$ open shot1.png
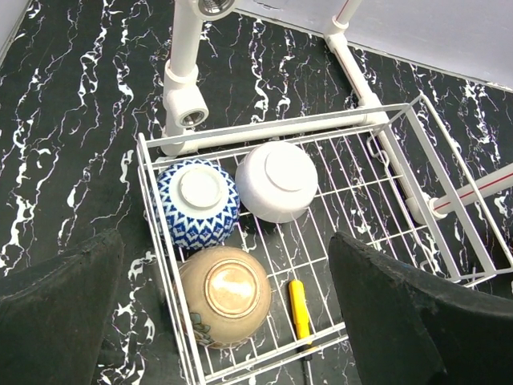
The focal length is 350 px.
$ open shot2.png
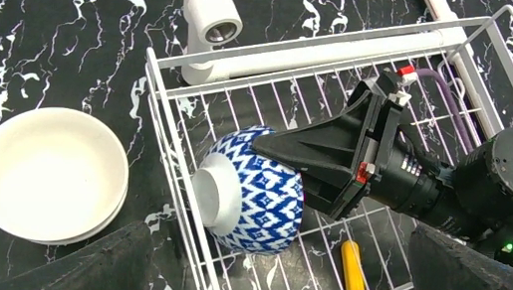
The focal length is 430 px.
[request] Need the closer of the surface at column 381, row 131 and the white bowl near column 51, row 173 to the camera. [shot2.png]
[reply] The surface at column 381, row 131, it seems.
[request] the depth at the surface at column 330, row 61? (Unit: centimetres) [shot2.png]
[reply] Depth: 53.1 cm.
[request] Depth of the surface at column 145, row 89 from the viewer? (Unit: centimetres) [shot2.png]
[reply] Close to 49.3 cm.
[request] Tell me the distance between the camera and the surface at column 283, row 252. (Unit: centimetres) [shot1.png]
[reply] About 49.6 cm.
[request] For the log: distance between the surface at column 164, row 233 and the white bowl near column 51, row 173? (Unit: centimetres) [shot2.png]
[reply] About 11.8 cm.
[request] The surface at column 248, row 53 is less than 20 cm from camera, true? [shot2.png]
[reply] No
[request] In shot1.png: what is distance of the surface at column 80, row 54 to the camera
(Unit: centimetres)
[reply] It's about 51.5 cm away.
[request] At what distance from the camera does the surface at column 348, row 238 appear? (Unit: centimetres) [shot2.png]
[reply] 46.9 cm, roughly.
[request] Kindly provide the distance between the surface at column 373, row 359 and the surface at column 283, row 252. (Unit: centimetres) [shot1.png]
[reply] Straight line: 39.0 cm.
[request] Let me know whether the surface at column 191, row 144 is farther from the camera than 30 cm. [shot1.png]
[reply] Yes
